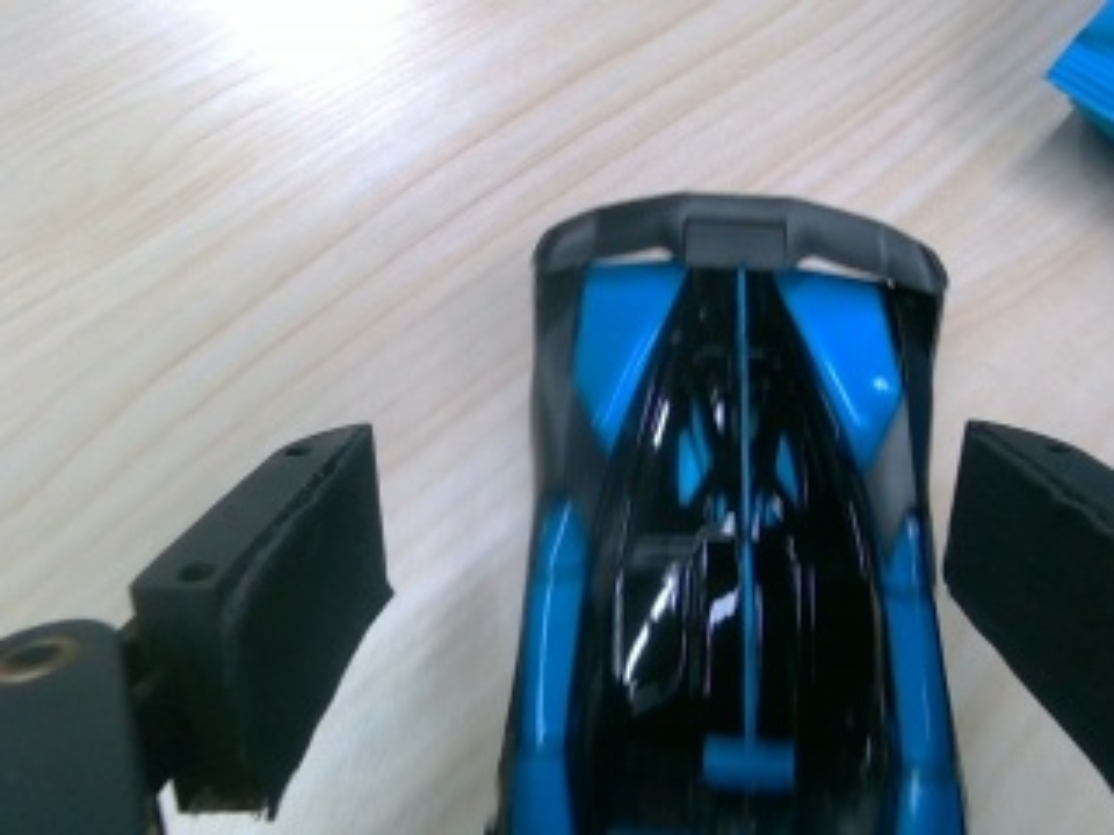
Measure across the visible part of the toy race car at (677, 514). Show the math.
True span ≈ 5.6 cm
Endpoints: (537, 514), (927, 514)
Span in pixels = 927 - 537 = 390 px
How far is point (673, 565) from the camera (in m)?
0.096
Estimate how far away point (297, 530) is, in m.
0.071
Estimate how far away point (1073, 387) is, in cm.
15.5
